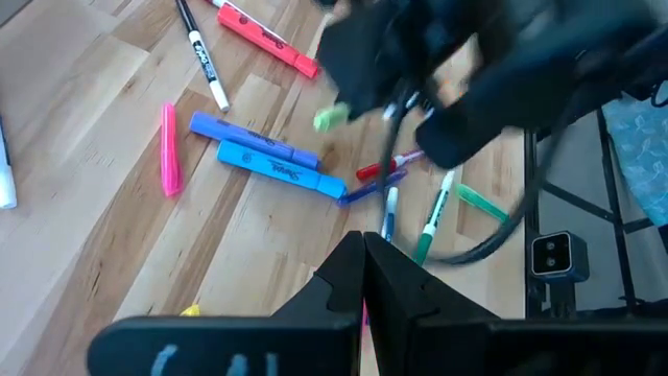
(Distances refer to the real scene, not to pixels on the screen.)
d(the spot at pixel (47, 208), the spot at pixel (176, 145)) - 4.0 inches
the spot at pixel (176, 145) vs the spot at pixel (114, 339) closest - the spot at pixel (114, 339)
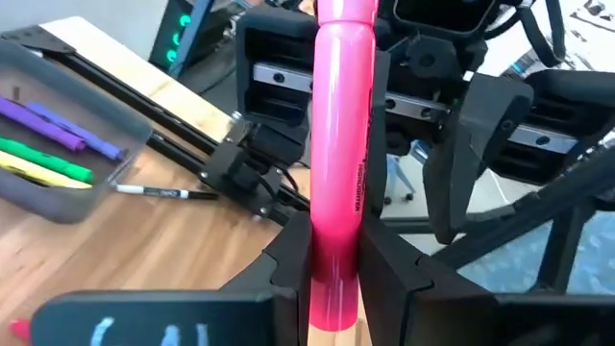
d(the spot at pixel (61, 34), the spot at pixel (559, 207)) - 31.4 inches
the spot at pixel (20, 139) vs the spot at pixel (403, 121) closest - the spot at pixel (403, 121)
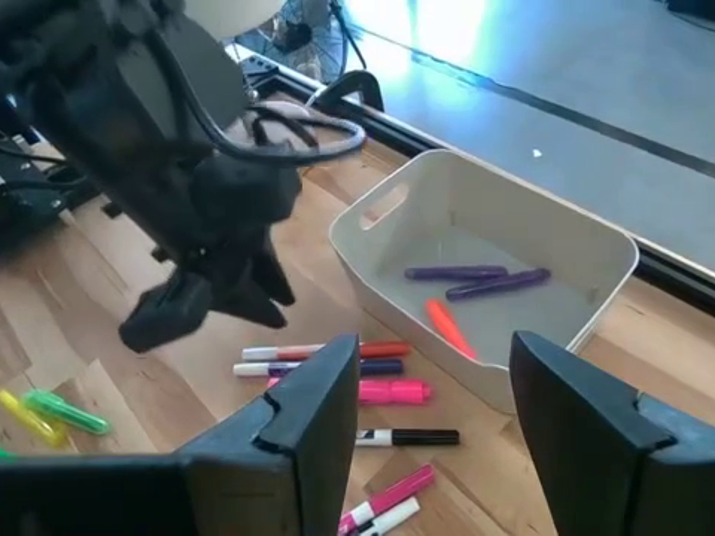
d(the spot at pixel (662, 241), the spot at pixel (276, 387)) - 66.9 inches
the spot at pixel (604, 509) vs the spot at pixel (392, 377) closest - the spot at pixel (604, 509)
